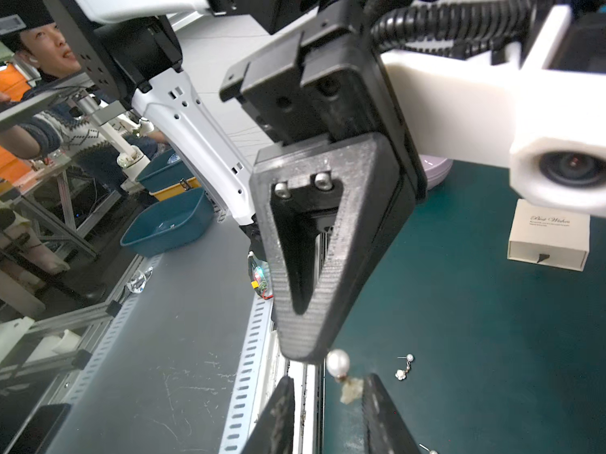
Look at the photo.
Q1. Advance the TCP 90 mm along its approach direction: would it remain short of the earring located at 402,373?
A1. Yes

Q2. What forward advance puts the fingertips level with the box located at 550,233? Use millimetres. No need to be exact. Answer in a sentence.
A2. I'd say 257 mm.

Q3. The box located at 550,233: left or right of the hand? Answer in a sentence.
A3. I'd say right.

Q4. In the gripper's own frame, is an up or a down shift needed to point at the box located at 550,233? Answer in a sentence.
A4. For pointing at the box located at 550,233, the required vertical shift in gripper coordinates is down.

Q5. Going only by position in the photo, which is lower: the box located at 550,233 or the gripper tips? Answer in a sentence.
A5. In the photo, the gripper tips appear lower than the box located at 550,233.

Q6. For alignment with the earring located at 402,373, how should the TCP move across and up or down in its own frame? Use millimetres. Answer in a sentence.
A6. It's 102 mm to the right and 198 mm down in the gripper's frame.

